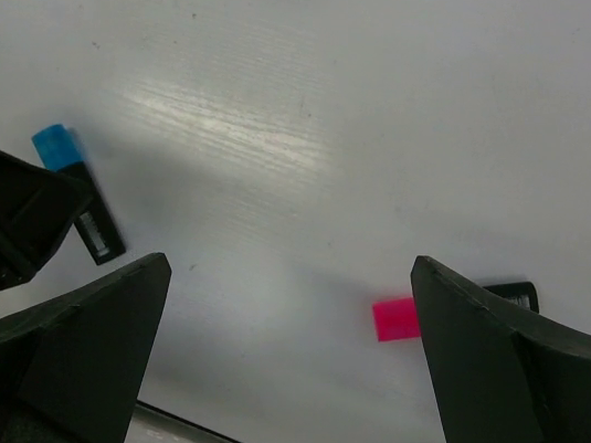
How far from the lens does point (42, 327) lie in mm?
85

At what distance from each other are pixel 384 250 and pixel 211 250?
122 mm

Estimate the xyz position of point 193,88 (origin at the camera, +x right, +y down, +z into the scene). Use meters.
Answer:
(-0.072, -0.094, 0.307)

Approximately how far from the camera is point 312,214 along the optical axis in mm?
300

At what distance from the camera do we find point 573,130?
273 mm

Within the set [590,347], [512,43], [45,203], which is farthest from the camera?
[512,43]

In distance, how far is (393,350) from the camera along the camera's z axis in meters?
0.297

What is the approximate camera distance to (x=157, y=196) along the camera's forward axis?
1.032ft

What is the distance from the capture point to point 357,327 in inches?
11.80

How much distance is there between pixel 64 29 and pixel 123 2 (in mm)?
49

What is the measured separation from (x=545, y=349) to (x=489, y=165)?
0.776 ft

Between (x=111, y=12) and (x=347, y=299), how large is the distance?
26.8 cm

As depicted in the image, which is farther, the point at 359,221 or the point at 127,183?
the point at 127,183

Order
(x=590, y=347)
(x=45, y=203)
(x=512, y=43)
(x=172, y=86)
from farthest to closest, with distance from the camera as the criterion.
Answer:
(x=172, y=86) > (x=512, y=43) > (x=45, y=203) > (x=590, y=347)

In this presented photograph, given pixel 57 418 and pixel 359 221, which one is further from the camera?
pixel 359 221

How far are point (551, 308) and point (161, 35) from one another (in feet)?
1.074

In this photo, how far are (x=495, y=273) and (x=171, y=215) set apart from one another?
8.93 inches

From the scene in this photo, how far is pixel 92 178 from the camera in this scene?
32.1 cm

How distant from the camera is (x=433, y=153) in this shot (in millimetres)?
286

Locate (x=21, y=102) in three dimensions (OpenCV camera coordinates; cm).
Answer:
(-20.7, -9.0, 32.5)

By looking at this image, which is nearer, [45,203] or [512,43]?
[45,203]

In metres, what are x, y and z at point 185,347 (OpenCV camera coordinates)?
(-0.080, 0.091, 0.318)

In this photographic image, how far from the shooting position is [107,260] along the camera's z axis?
12.31 inches
